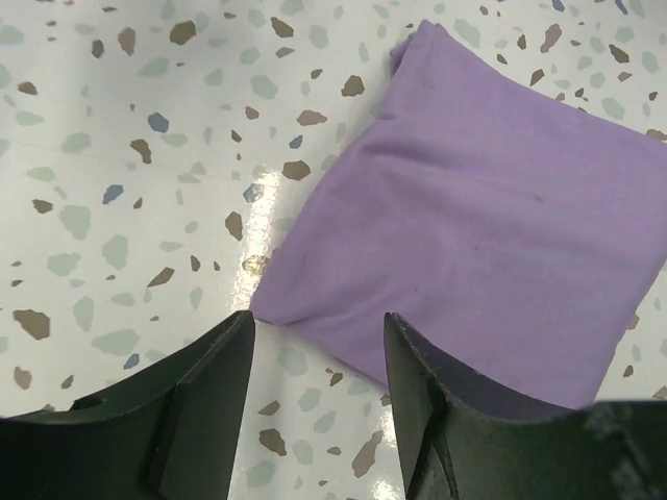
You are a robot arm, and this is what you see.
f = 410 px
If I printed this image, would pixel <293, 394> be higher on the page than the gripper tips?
no

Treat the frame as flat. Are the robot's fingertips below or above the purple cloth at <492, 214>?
below

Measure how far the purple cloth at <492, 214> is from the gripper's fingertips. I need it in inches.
6.4 inches

